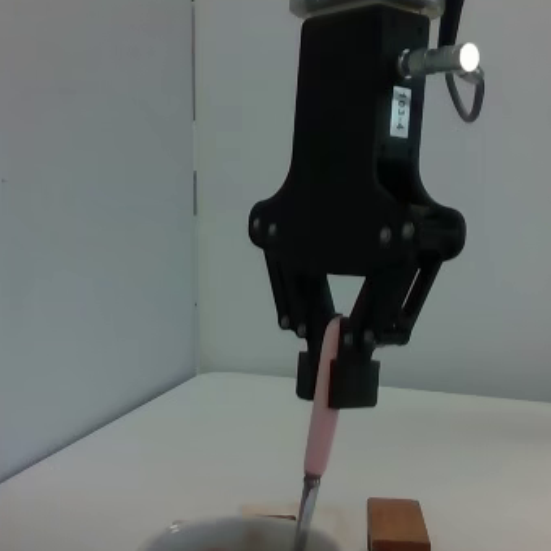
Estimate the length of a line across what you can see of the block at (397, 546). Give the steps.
True size ≈ 3.1 cm
Edges: (368, 546), (429, 546)
Size in the image = 429 − 368 = 61 px
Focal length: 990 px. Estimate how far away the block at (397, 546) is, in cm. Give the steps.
Distance = focal length × true size ÷ size in the image = 990 × 3.1 ÷ 61 = 50.3 cm
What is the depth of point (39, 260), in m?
0.73
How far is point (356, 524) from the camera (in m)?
0.61
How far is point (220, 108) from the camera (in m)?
0.95
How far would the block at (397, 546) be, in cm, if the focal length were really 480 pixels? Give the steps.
Distance = focal length × true size ÷ size in the image = 480 × 3.1 ÷ 61 = 24.4 cm
